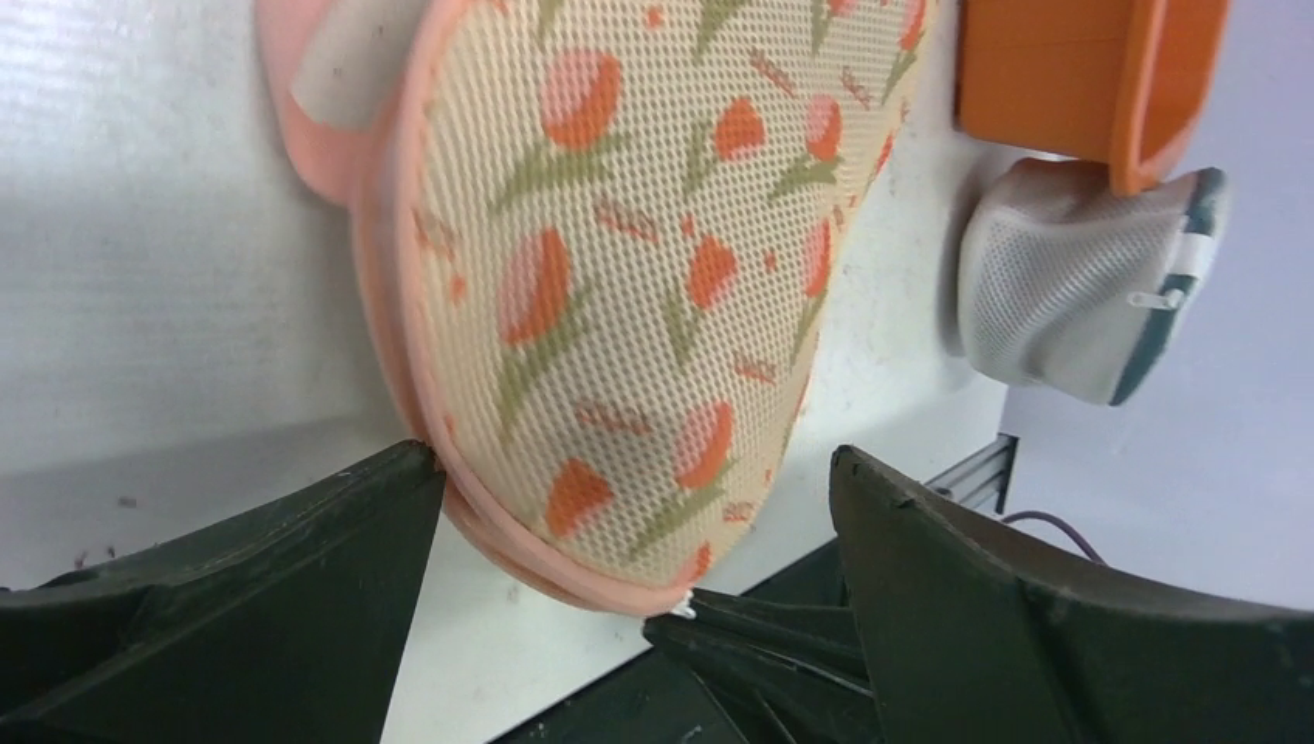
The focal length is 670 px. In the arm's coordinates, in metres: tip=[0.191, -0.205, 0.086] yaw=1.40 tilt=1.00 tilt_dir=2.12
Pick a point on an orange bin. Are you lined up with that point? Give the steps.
Orange bin: at (1083, 70)
Going straight down, the gripper lands at: (555, 429)
Gap right in the picture ≈ 0.342 m
Gap up in the picture ≈ 0.115 m
Picture right, in the arm's axes = (cos(yaw), sin(yaw)) = (cos(1.40), sin(1.40)) = (0.170, 0.985)
Picture up, in the arm's axes = (-sin(yaw), cos(yaw)) = (-0.985, 0.170)
Move = gap right * picture right + gap up * picture up = 0.342 * (0.170, 0.985) + 0.115 * (-0.985, 0.170) = (-0.055, 0.356) m
Target = tip + move = (0.191, -0.205) + (-0.055, 0.356) = (0.136, 0.151) m
Length of the move = sqrt((-0.055)^2 + 0.356^2) = 0.360 m
Lined up (within 0.02 m)? 0.360 >= 0.02, so no
